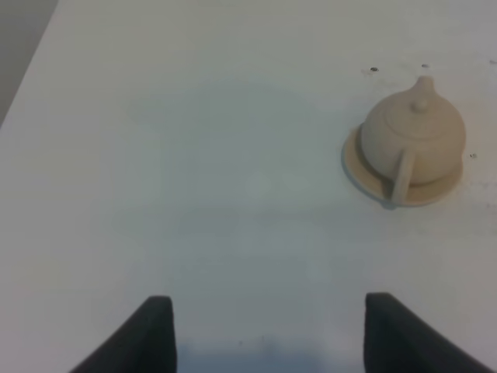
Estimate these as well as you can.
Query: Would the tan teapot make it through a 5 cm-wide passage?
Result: No.
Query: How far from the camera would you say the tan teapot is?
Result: Approximately 39.5 cm.
